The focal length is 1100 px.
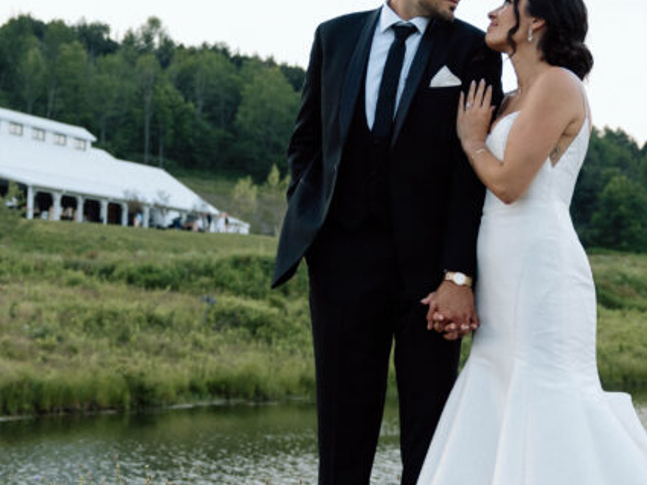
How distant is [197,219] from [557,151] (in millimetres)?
59436

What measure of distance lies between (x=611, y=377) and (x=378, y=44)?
27.9 meters

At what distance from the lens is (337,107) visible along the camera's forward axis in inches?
170

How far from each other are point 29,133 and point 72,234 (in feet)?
62.6

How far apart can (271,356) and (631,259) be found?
48.1 metres

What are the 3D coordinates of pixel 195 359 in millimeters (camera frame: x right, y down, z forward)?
(-3017, 2786, 26689)

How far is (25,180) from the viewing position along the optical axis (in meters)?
51.5

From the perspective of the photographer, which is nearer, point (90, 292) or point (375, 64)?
point (375, 64)

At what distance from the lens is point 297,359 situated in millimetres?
27871

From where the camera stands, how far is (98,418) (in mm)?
22786

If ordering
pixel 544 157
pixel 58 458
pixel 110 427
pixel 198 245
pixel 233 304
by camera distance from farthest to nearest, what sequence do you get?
pixel 198 245 > pixel 233 304 > pixel 110 427 > pixel 58 458 > pixel 544 157

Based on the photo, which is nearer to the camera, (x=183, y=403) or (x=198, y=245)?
(x=183, y=403)

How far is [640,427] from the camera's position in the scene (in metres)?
4.13

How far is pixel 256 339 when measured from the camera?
95.3 ft

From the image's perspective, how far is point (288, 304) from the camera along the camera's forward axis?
32.3m

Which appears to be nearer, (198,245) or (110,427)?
(110,427)

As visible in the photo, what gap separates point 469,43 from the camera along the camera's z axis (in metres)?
4.32

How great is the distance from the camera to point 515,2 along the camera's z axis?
13.6 feet

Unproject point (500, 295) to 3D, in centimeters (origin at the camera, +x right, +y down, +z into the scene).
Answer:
(66, 20, 402)

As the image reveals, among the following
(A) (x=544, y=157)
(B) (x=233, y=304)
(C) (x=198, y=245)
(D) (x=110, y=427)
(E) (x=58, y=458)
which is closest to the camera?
(A) (x=544, y=157)

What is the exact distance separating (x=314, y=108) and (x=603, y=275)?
45276 mm

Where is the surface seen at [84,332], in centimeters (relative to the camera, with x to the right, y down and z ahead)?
(-573, 215, 2721)

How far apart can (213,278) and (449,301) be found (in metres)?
30.2
